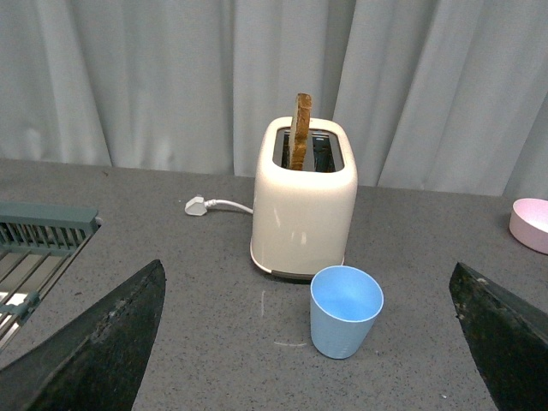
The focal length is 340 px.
- sensor-to-spot at (544, 218) distance: 63.3 centimetres
- dish rack visible: yep
- the spot at (437, 31) depth (from camera): 54.5 centimetres
